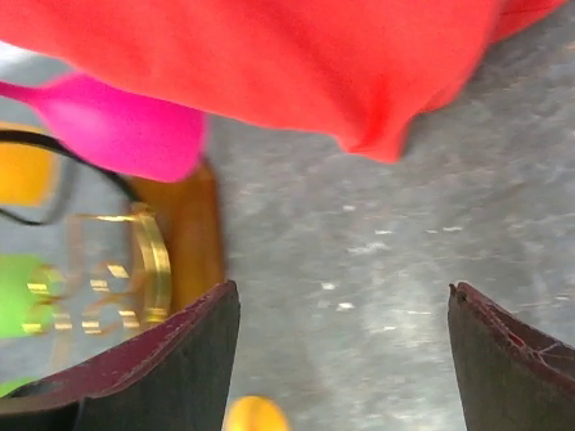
### whats the distance to the red cloth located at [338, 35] from the gripper fingers
Answer in millimeters.
178 mm

